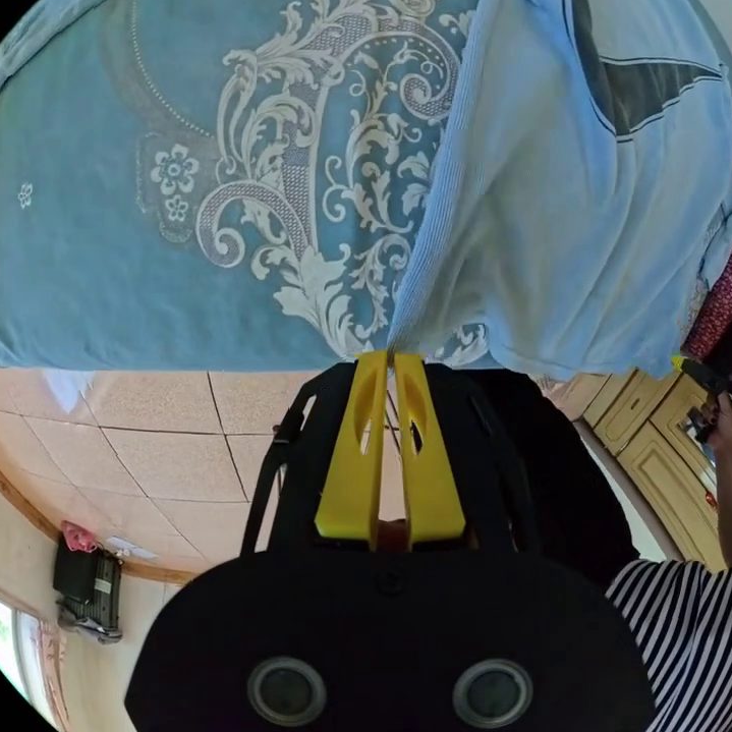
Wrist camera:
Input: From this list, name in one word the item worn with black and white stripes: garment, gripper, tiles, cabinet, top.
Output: Top
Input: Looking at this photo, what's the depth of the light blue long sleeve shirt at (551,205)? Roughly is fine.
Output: roughly 215 millimetres
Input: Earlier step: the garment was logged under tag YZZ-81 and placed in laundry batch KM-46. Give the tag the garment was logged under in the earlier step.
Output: YZZ-81
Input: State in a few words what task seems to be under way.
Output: Folding or arranging a garment
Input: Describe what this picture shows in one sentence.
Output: A gripper with yellow fingers is at the edge of a light blue garment lying on a blue patterned cover, with a tiled floor and a person in a striped top nearby.
